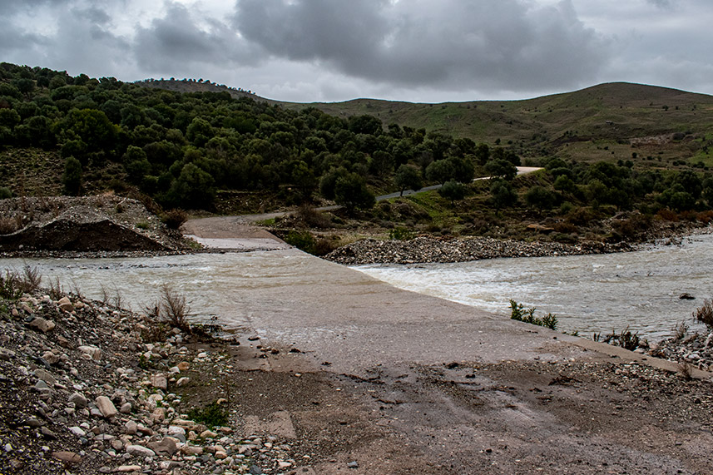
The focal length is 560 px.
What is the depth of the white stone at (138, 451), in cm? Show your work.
Edges: (124, 449), (155, 452)
True span ~ 29.2 cm
Apparent span = sqrt((155 - 124)**2 + (452 - 449)**2) = 31 px
Distance = focal length * true span / apparent span = 560 * 29.2 / 31 = 527.5 cm
